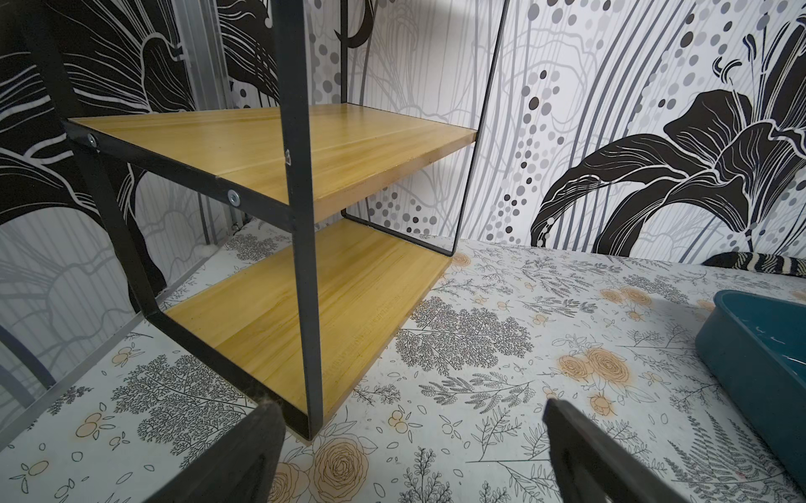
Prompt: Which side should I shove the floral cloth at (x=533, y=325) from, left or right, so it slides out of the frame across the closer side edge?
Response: Left.

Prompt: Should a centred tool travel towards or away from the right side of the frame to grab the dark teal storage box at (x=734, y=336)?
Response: Towards.

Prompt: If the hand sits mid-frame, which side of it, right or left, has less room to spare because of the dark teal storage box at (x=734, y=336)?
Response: Right.

